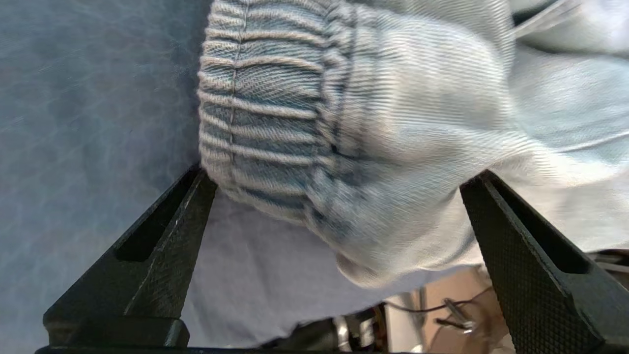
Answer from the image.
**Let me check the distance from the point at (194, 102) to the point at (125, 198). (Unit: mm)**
Around 42 millimeters.

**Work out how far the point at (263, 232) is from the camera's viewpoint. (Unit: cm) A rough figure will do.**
Around 14 centimeters.

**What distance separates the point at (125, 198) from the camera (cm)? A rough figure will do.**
Around 11 centimeters.

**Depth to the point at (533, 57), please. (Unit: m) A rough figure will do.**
Around 0.12 meters.

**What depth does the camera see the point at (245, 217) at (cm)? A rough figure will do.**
Around 14 centimeters.

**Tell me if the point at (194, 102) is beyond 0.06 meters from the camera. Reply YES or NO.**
YES.

